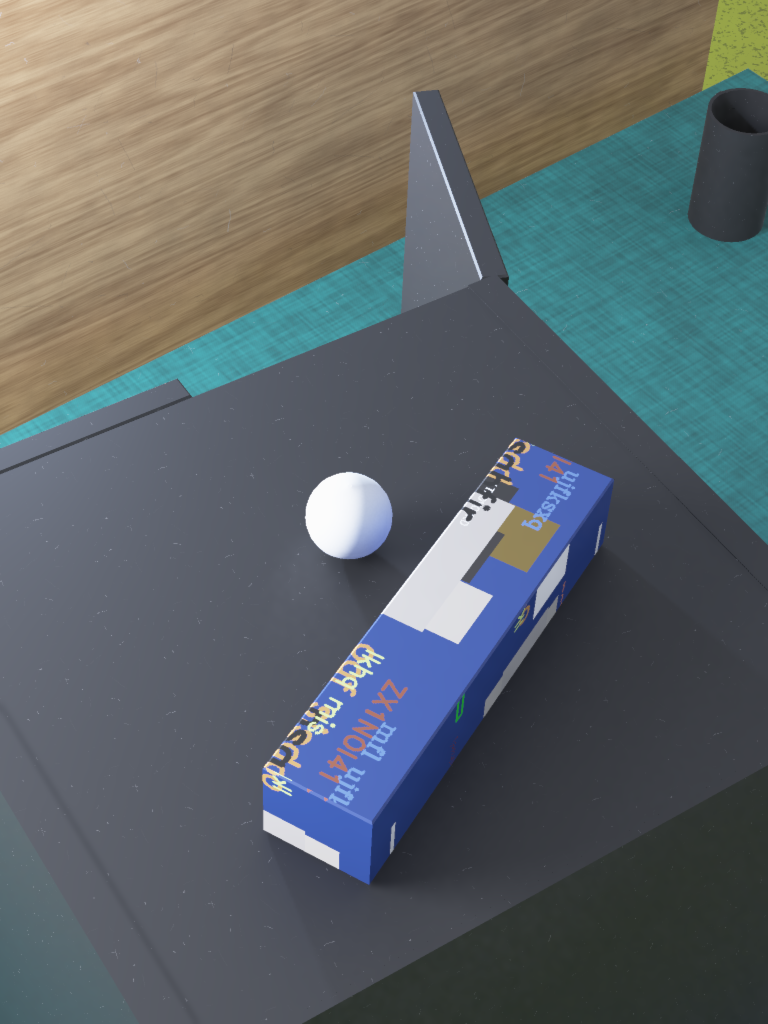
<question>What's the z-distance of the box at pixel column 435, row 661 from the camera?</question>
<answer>~71.8cm</answer>
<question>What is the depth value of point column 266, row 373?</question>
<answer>~87.7cm</answer>
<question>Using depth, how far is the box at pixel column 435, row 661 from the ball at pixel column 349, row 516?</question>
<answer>~8.7cm</answer>
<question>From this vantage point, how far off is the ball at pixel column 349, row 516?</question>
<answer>~77.8cm</answer>
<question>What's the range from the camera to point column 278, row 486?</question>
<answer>~83.0cm</answer>
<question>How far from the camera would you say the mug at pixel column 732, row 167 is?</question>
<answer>~165.3cm</answer>
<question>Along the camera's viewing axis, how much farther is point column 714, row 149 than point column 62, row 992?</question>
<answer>~87.6cm</answer>
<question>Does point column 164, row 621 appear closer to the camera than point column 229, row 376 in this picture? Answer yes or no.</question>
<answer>yes</answer>
